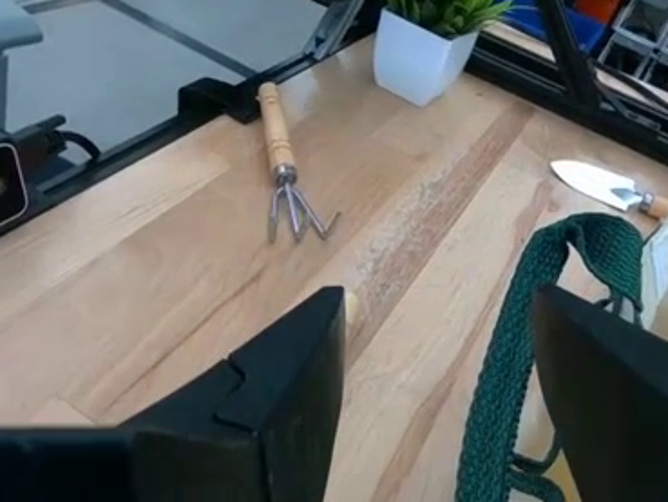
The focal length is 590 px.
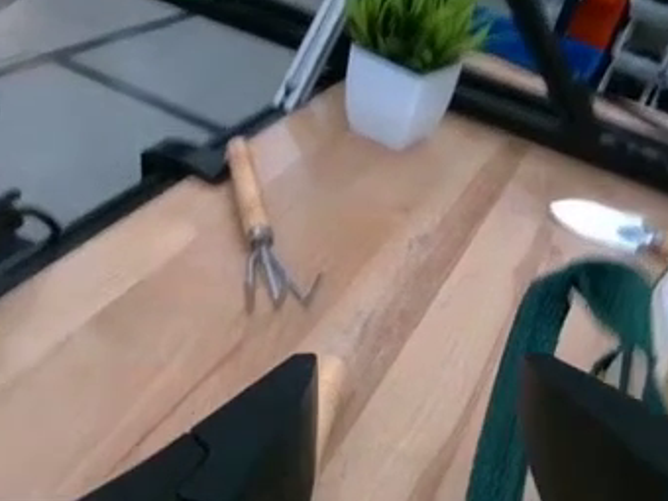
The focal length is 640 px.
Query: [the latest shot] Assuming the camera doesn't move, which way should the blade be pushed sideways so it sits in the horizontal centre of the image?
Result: left
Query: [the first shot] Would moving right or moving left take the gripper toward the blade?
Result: right
